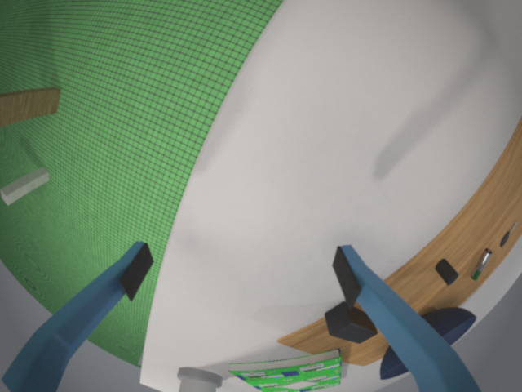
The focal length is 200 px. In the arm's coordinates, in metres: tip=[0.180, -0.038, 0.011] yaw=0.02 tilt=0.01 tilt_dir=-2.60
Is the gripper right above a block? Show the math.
Block: pixel (350, 323)
Where the gripper would land: (244, 223)
Error right in the picture ≈ 0.088 m
Error up in the picture ≈ -0.087 m
Picture right, in the arm's axes = (cos(yaw), sin(yaw)) = (cos(0.02), sin(0.02)) = (1.000, 0.020)
Picture up, in the arm's axes = (-sin(yaw), cos(yaw)) = (-0.020, 1.000)
Move = error right × picture right + error up × picture up = 0.088 × (1.000, 0.020) + (-0.087) × (-0.020, 1.000) = (0.090, -0.085) m
Target = tip + move = (0.180, -0.038) + (0.090, -0.085) = (0.270, -0.123) m
Distance to move = √(0.090² + (-0.085)²) = 0.124 m
Lined up (within 0.02 m)? 0.124 ≥ 0.02, so no
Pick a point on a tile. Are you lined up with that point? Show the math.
Tile: pixel (299, 384)
Where the gripper would land: (244, 223)
Error right in the picture ≈ 0.085 m
Error up in the picture ≈ -0.347 m
Picture right, in the arm's axes = (cos(yaw), sin(yaw)) = (cos(0.02), sin(0.02)) = (1.000, 0.020)
Picture up, in the arm's axes = (-sin(yaw), cos(yaw)) = (-0.020, 1.000)
Move = error right × picture right + error up × picture up = 0.085 × (1.000, 0.020) + (-0.347) × (-0.020, 1.000) = (0.092, -0.345) m
Target = tip + move = (0.180, -0.038) + (0.092, -0.345) = (0.272, -0.383) m
Distance to move = √(0.092² + (-0.345)²) = 0.357 m
Lined up (within 0.02 m)? 0.357 ≥ 0.02, so no
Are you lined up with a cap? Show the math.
Cap: pixel (446, 271)
Where the gripper would land: (244, 223)
Error right in the picture ≈ 0.199 m
Error up in the picture ≈ -0.054 m
Picture right, in the arm's axes = (cos(yaw), sin(yaw)) = (cos(0.02), sin(0.02)) = (1.000, 0.020)
Picture up, in the arm's axes = (-sin(yaw), cos(yaw)) = (-0.020, 1.000)
Move = error right × picture right + error up × picture up = 0.199 × (1.000, 0.020) + (-0.054) × (-0.020, 1.000) = (0.200, -0.050) m
Target = tip + move = (0.180, -0.038) + (0.200, -0.050) = (0.380, -0.088) m
Distance to move = √(0.200² + (-0.050)²) = 0.206 m
Lined up (within 0.02 m)? 0.206 ≥ 0.02, so no
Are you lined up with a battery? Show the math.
Battery: pixel (479, 264)
Where the gripper would land: (244, 223)
Error right in the picture ≈ 0.317 m
Error up in the picture ≈ -0.077 m
Picture right, in the arm's axes = (cos(yaw), sin(yaw)) = (cos(0.02), sin(0.02)) = (1.000, 0.020)
Picture up, in the arm's axes = (-sin(yaw), cos(yaw)) = (-0.020, 1.000)
Move = error right × picture right + error up × picture up = 0.317 × (1.000, 0.020) + (-0.077) × (-0.020, 1.000) = (0.319, -0.071) m
Target = tip + move = (0.180, -0.038) + (0.319, -0.071) = (0.499, -0.109) m
Distance to move = √(0.319² + (-0.071)²) = 0.327 m
Lined up (within 0.02 m)? 0.327 ≥ 0.02, so no
